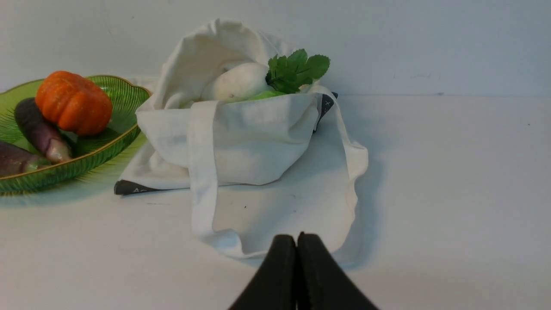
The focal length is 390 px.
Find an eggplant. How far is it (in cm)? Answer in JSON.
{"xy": [41, 132], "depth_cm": 42.6}
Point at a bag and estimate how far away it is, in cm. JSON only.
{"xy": [232, 140], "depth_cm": 37.8}
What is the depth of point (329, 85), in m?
0.570
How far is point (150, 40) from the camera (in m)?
0.550
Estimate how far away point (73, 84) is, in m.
0.443
